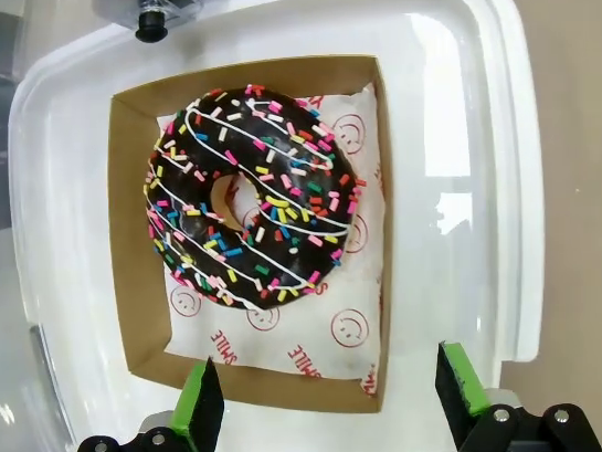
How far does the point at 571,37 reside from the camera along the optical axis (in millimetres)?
143

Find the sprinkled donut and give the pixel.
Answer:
(254, 195)

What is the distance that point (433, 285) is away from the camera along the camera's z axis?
0.168 metres

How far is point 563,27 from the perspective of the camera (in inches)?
5.66

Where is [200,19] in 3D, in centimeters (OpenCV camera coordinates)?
(-4.9, -10.0, 17.2)

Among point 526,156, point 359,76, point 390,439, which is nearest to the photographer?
point 526,156

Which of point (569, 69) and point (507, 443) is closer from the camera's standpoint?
point (507, 443)

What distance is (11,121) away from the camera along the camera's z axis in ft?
0.723

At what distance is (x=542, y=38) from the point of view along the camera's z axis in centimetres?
14.8

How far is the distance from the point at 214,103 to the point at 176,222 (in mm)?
51

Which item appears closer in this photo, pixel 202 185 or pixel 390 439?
pixel 202 185

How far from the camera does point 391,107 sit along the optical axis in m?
0.165

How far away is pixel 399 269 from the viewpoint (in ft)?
0.565

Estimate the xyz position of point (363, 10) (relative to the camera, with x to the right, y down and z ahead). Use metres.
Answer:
(0.027, -0.096, 0.159)

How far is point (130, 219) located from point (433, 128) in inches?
5.89

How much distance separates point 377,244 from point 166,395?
0.518ft

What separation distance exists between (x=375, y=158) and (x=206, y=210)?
0.241ft

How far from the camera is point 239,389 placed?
0.177 meters
